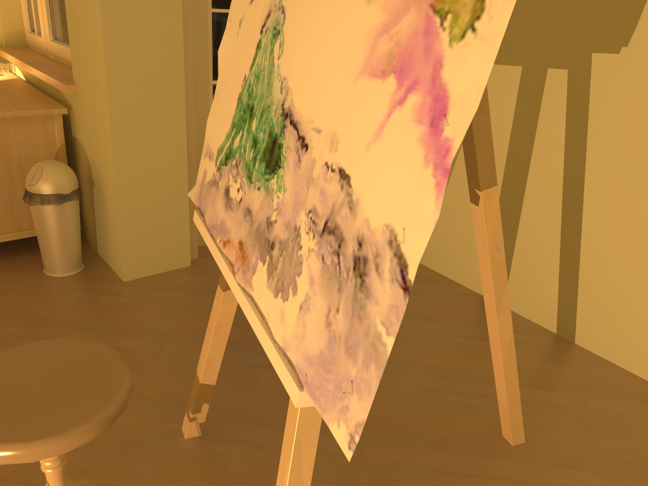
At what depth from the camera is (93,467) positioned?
163 cm

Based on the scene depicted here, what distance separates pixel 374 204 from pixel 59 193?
7.00 ft

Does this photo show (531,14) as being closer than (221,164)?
No

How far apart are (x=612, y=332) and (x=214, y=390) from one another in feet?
5.20

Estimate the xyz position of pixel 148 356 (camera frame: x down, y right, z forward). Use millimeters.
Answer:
(430, -665, 2125)

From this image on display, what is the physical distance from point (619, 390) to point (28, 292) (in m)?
2.48

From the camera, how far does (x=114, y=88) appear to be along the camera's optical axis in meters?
2.30

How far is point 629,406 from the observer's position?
204 centimetres

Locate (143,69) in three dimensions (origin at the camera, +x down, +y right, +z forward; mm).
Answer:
(-723, -752, 2344)

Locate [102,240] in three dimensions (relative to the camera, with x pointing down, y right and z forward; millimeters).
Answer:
(-14, -1100, 2783)

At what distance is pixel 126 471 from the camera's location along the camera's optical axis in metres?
1.62

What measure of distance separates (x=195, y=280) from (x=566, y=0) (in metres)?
1.98

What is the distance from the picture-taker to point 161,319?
93.0 inches

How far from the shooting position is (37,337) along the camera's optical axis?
219cm

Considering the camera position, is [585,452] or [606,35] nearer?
[585,452]

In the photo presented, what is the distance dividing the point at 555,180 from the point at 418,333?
86 centimetres

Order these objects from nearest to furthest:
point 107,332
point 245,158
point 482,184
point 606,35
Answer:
point 245,158 → point 482,184 → point 606,35 → point 107,332

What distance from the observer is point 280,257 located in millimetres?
1011

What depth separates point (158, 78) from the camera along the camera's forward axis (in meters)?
2.39

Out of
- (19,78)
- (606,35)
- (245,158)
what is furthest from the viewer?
(19,78)

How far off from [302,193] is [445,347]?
5.09ft

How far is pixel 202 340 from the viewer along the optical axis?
7.37 feet

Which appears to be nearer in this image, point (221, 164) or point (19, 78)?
point (221, 164)
